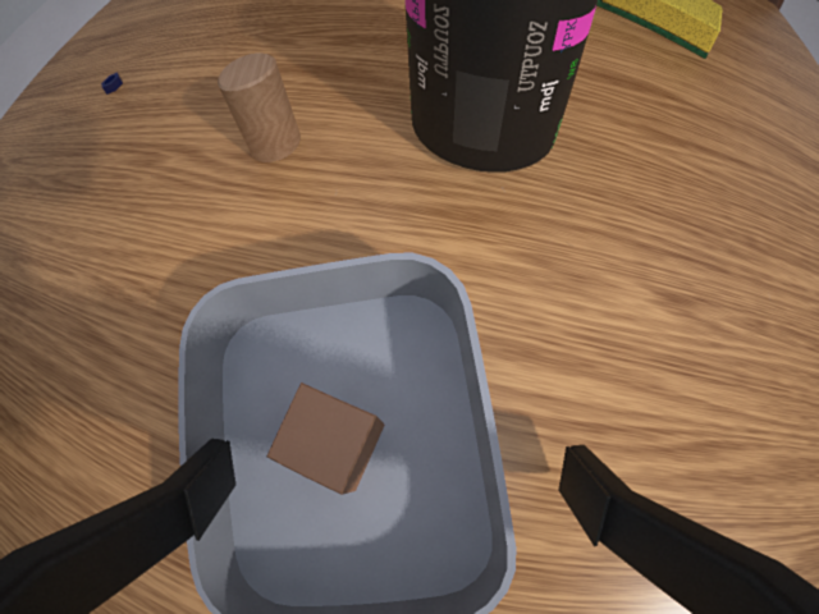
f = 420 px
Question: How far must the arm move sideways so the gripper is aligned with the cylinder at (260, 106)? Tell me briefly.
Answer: 2.4 inches to the left or so.

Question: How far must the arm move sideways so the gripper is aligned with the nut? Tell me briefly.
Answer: 8.7 inches to the left or so.

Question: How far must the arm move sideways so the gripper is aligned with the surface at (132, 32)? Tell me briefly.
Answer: 10.2 inches to the left or so.

